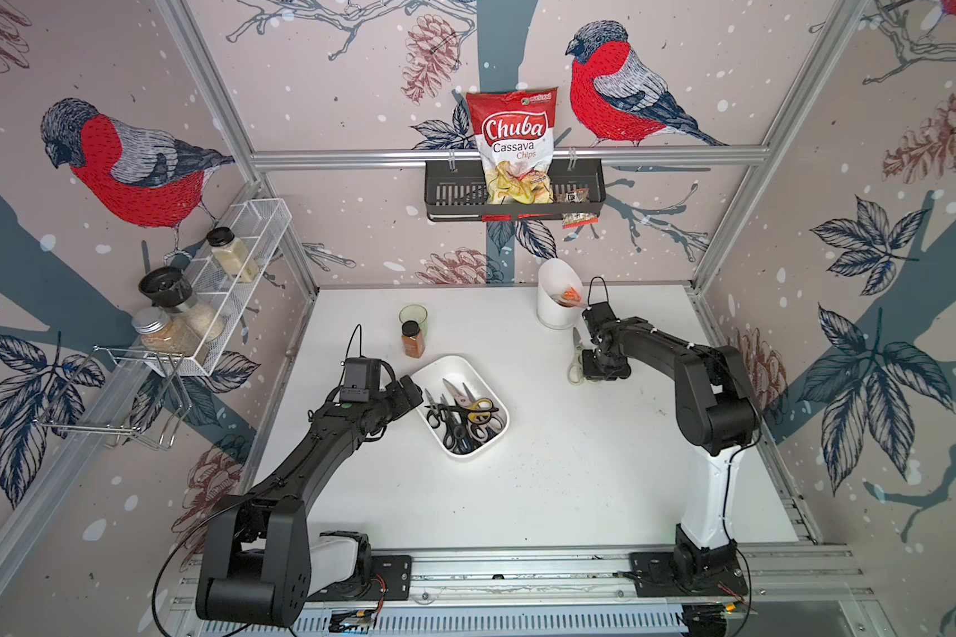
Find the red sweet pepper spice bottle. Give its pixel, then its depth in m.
(413, 339), 1.014 m
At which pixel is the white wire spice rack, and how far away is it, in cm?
(222, 283), 80.6 cm
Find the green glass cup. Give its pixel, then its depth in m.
(410, 312), 1.096 m
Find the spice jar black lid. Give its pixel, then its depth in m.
(230, 251), 0.744 m
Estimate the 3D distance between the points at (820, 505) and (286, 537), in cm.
101.0
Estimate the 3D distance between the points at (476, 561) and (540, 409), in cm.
34.7
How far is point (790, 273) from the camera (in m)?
0.913
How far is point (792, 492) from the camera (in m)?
0.891
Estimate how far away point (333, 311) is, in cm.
118.4
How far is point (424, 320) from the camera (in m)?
1.052
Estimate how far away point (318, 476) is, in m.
0.512
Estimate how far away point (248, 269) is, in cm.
78.5
